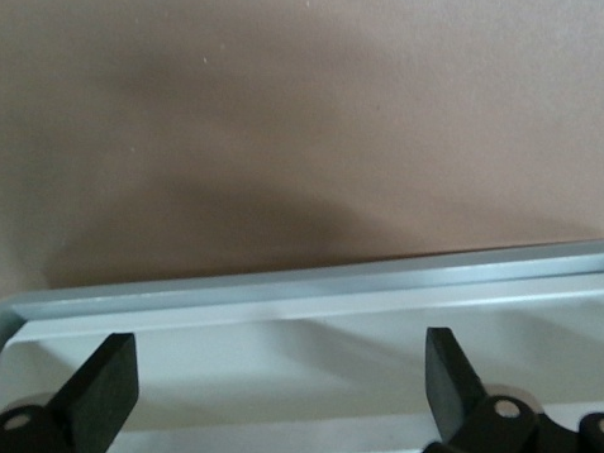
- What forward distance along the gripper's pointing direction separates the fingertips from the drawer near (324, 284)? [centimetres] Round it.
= 3
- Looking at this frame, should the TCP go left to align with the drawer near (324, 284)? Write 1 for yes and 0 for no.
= 0
